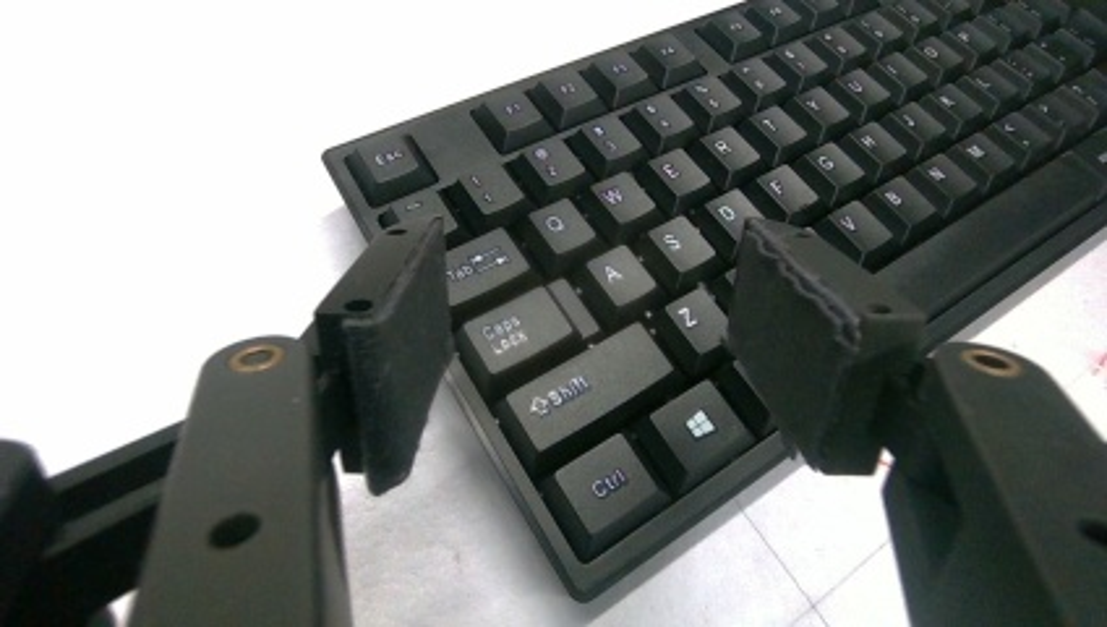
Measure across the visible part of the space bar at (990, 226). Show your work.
Actual size ~ 1.7 cm
Edges: (977, 206), (1011, 259)
Size in the image = sqrt((1011 - 977)**2 + (259 - 206)**2) = 63 px
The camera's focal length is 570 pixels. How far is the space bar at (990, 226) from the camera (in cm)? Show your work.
Depth = focal length * actual size / size in the image = 570 * 1.7 / 63 = 15.4 cm
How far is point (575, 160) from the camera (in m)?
0.152
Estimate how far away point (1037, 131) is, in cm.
17.5
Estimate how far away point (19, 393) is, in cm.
12.8
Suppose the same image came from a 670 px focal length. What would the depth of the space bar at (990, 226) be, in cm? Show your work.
Depth = focal length * actual size / size in the image = 670 * 1.7 / 63 = 18.1 cm
